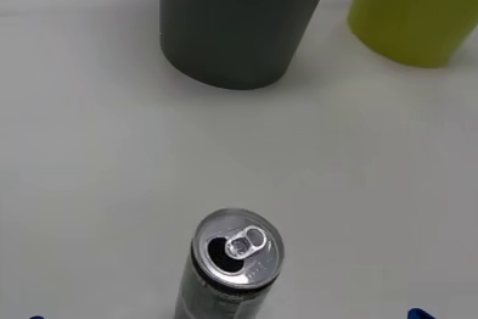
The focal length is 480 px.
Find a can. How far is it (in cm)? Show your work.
Pixel: (229, 284)
Edge pixels: (185, 264), (261, 302)
Apparent span = sqrt((261 - 185)^2 + (302 - 264)^2) = 85 px
Physical span ≈ 4.9 cm
Distance from the camera = focal length * physical span / apparent span = 480 * 4.9 / 85 = 27.7 cm
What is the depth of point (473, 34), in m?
0.736
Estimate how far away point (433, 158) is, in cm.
52.1
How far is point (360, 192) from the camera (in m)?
0.464
